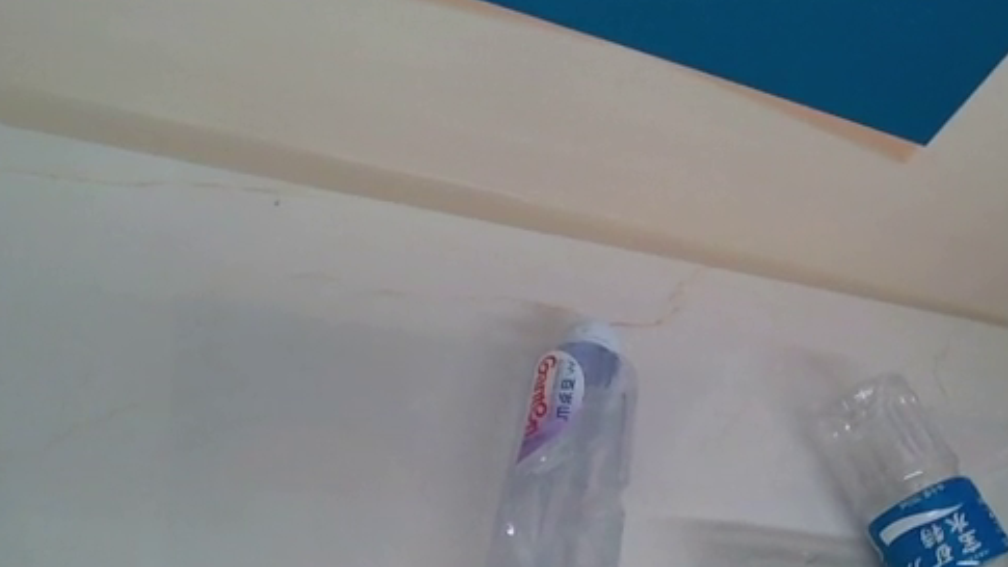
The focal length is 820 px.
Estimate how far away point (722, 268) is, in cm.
56.9
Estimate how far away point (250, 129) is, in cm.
42.7
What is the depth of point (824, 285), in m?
0.606
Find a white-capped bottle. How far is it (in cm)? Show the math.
Position in the image: (934, 530)
Edges: (879, 552), (977, 489)
Span in pixels = √((977 - 879)² + (552 - 489)²) = 117 px
Real span ≈ 6.1 cm
Distance from the camera = focal length · real span / span in pixels = 820 · 6.1 / 117 = 42.8 cm
